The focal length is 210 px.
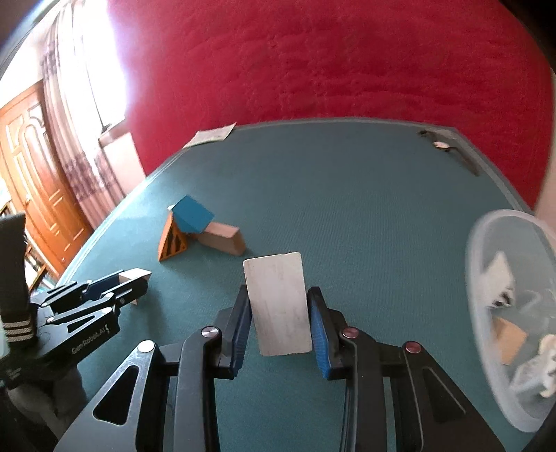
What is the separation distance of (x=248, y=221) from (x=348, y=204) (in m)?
0.11

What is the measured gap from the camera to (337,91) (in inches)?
17.36

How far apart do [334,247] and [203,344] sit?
0.15 meters

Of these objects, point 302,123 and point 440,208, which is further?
point 302,123

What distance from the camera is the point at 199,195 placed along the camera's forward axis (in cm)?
30.7

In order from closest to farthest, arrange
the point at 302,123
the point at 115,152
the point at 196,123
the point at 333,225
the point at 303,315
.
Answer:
the point at 303,315 → the point at 333,225 → the point at 302,123 → the point at 196,123 → the point at 115,152

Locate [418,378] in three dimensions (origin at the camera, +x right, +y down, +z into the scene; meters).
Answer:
(0.046, 0.047, 0.047)

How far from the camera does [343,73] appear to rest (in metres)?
0.40

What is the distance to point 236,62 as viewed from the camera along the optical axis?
1.465 ft

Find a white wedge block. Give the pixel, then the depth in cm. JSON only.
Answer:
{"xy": [278, 307], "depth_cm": 10.8}

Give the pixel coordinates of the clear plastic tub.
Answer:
(487, 278)

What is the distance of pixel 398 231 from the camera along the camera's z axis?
0.19 m

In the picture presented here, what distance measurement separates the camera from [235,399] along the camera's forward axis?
0.11m

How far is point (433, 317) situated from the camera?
12.0 cm

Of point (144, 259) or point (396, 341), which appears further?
point (144, 259)

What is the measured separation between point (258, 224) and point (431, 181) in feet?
0.78

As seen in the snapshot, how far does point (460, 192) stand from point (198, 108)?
71.2 centimetres

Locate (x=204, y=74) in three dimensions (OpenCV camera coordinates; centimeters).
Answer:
(-22.3, -49.2, 48.6)

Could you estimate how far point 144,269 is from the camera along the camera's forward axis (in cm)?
21.5
